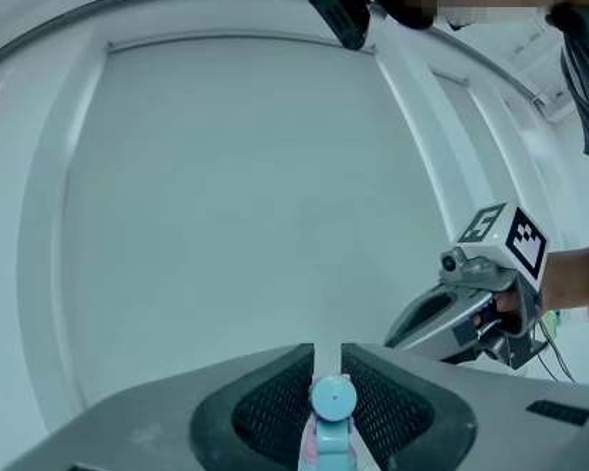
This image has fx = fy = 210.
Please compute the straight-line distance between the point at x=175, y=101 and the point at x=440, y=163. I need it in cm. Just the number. 113.6
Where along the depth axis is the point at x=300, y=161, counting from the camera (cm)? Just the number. 75.9
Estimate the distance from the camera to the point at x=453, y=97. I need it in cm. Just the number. 116.2
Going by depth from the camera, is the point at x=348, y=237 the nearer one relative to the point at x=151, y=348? No
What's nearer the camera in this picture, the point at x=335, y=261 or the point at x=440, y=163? point at x=335, y=261
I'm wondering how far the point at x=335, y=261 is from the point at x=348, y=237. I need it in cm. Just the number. 10.0
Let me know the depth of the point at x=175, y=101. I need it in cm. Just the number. 72.4
